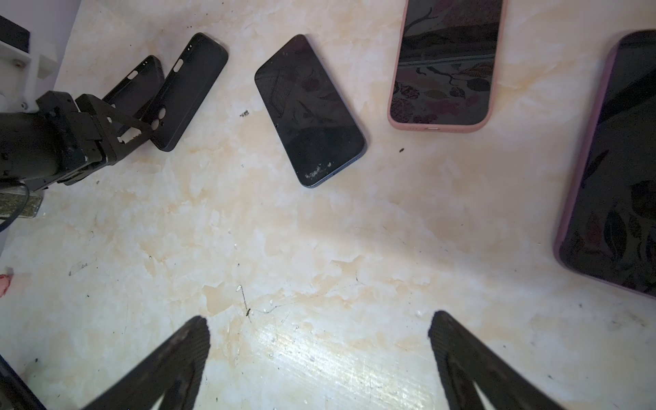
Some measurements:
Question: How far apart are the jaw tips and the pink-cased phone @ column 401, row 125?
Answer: 15.9 cm

